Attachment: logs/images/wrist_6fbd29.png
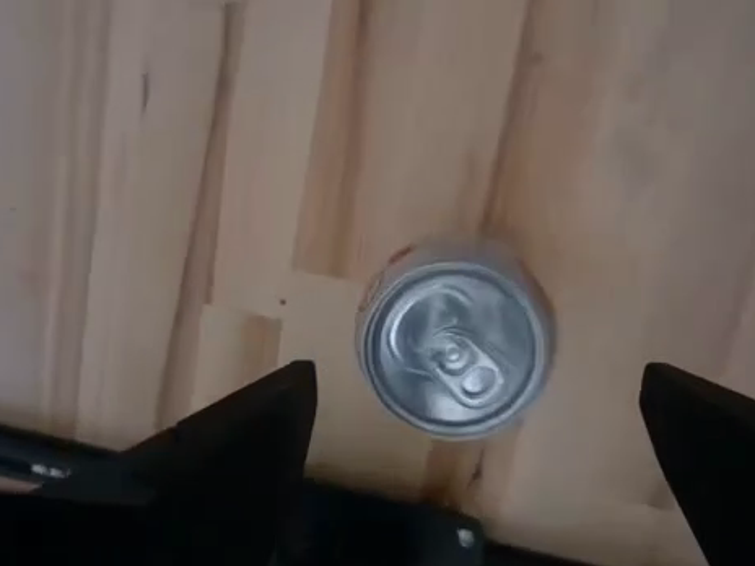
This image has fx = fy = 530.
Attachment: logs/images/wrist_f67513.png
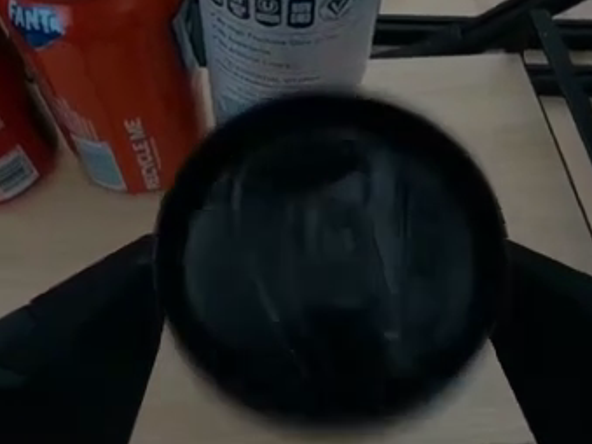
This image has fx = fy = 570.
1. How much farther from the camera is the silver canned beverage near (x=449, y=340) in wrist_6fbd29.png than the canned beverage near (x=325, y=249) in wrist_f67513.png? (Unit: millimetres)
67
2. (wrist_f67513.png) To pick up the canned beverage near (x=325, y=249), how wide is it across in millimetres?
59
